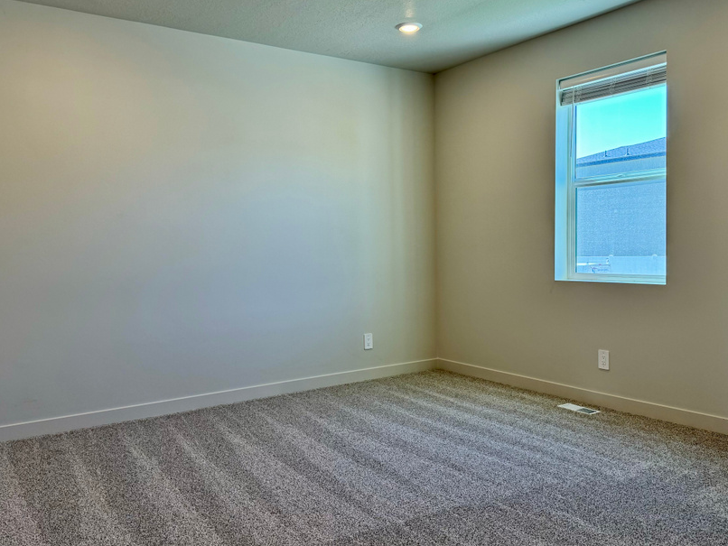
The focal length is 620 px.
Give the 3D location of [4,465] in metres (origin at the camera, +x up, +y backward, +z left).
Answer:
(-0.91, -2.97, 1.70)

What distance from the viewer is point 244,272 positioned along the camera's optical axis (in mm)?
4137

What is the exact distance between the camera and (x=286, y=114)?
428 cm

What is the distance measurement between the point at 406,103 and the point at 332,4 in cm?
150

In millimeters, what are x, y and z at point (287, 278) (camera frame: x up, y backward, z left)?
(-38, -4313, 526)

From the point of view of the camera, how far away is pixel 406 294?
4.89 metres

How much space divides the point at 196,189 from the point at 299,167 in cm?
75

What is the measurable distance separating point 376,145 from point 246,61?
3.70ft

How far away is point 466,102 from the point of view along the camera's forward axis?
15.4 feet

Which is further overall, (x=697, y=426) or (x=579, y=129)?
(x=579, y=129)

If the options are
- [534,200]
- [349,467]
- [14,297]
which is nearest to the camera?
[349,467]

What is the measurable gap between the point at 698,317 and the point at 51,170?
3.61 meters

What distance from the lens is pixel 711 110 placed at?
319 cm

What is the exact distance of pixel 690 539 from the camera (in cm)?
206

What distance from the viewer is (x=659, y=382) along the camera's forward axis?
3.48m

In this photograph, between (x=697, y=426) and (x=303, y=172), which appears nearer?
(x=697, y=426)

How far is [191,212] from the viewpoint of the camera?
12.9 ft

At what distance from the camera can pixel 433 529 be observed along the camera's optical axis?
2.18 m

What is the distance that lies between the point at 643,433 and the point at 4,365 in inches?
135

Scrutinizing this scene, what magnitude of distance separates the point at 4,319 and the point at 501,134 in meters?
3.31

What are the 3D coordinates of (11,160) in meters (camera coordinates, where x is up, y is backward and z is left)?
(0.60, -3.39, 1.89)

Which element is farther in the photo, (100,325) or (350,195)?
(350,195)

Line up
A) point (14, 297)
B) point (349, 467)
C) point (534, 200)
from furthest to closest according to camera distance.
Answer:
point (534, 200)
point (14, 297)
point (349, 467)
